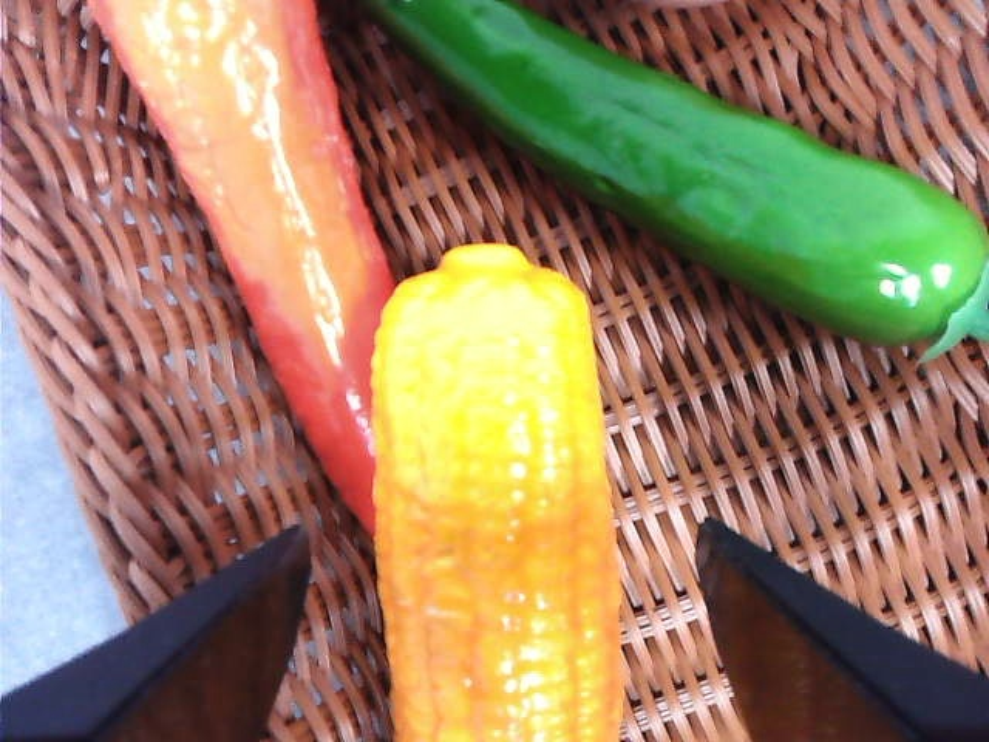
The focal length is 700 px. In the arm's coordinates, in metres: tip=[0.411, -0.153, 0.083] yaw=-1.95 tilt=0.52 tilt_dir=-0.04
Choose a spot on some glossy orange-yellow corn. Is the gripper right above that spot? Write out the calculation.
Glossy orange-yellow corn: pixel (495, 510)
Where the gripper would land: (511, 540)
Offset right in the image ≈ -0.003 m
Offset up in the image ≈ 0.005 m
Image right, in the arm's axes = (cos(yaw), sin(yaw)) = (cos(-1.95), sin(-1.95)) = (-0.370, -0.929)
Image up, in the arm's axes = (-sin(yaw), cos(yaw)) = (0.929, -0.370)
Move = offset right × image right + offset up × image up = -0.003 × (-0.370, -0.929) + 0.005 × (0.929, -0.370) = (0.006, 0.001) m
Target = tip + move = (0.411, -0.153) + (0.006, 0.001) = (0.417, -0.152) m
Length of the move = √(0.006² + 0.001²) = 0.006 m
Lined up (within 0.02 m)? 0.006 < 0.02, so yes
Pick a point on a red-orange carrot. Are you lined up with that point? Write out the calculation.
Red-orange carrot: pixel (271, 200)
Where the gripper would land: (511, 540)
Offset right in the image ≈ -0.047 m
Offset up in the image ≈ 0.065 m
Image right, in the arm's axes = (cos(yaw), sin(yaw)) = (cos(-1.95), sin(-1.95)) = (-0.370, -0.929)
Image up, in the arm's axes = (-sin(yaw), cos(yaw)) = (0.929, -0.370)
Move = offset right × image right + offset up × image up = -0.047 × (-0.370, -0.929) + 0.065 × (0.929, -0.370) = (0.078, 0.020) m
Target = tip + move = (0.411, -0.153) + (0.078, 0.020) = (0.489, -0.133) m
Length of the move = √(0.078² + 0.020²) = 0.081 m
Lined up (within 0.02 m)? 0.081 ≥ 0.02, so no
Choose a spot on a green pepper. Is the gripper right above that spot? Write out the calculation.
Green pepper: pixel (696, 172)
Where the gripper would land: (511, 540)
Offset right in the image ≈ 0.035 m
Offset up in the image ≈ 0.070 m
Image right, in the arm's axes = (cos(yaw), sin(yaw)) = (cos(-1.95), sin(-1.95)) = (-0.370, -0.929)
Image up, in the arm's axes = (-sin(yaw), cos(yaw)) = (0.929, -0.370)
Move = offset right × image right + offset up × image up = 0.035 × (-0.370, -0.929) + 0.070 × (0.929, -0.370) = (0.052, -0.058) m
Target = tip + move = (0.411, -0.153) + (0.052, -0.058) = (0.463, -0.211) m
Length of the move = √(0.052² + (-0.058)²) = 0.078 m
Lined up (within 0.02 m)? 0.078 ≥ 0.02, so no
